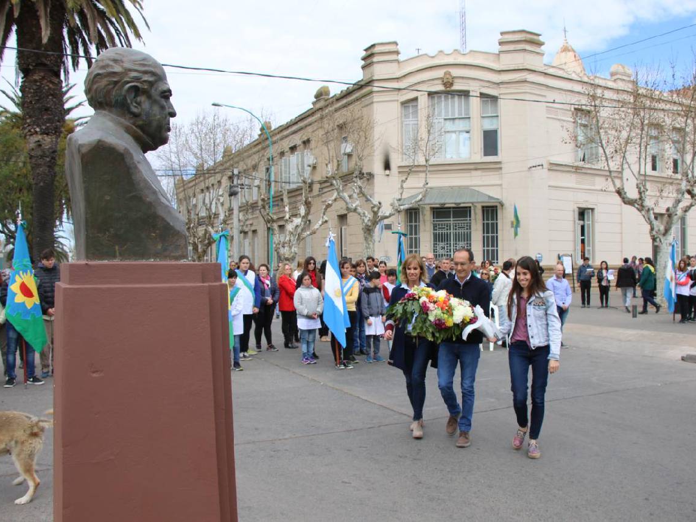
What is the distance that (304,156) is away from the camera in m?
33.9

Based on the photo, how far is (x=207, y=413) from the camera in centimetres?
307

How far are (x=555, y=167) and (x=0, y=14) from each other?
70.6ft

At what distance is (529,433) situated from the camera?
5.92 m

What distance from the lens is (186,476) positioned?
302 centimetres

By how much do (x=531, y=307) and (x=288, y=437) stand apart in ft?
9.17

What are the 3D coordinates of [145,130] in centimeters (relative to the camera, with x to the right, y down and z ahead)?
(-119, -77, 362)

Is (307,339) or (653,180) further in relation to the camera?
(653,180)

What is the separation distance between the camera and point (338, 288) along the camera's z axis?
11338 millimetres

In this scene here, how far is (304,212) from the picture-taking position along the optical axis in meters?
25.6

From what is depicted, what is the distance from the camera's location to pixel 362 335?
12717 millimetres

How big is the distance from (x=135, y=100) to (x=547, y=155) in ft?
83.5

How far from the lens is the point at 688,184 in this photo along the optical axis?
20.1m

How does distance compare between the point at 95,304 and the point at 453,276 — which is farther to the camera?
the point at 453,276

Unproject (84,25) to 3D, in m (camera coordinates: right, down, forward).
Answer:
(-6.33, -5.64, 14.80)

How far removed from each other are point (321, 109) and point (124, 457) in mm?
28933

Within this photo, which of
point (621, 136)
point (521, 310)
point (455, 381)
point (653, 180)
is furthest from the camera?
point (653, 180)

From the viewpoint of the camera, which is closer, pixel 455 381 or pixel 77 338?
pixel 77 338

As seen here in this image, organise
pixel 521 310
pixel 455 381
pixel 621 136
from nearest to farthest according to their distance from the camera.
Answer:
pixel 521 310
pixel 455 381
pixel 621 136

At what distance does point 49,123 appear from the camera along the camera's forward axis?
554 inches

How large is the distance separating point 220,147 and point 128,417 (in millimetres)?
30711

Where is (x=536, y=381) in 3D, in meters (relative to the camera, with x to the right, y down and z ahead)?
(1.78, 1.13, 5.77)

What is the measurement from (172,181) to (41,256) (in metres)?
32.0
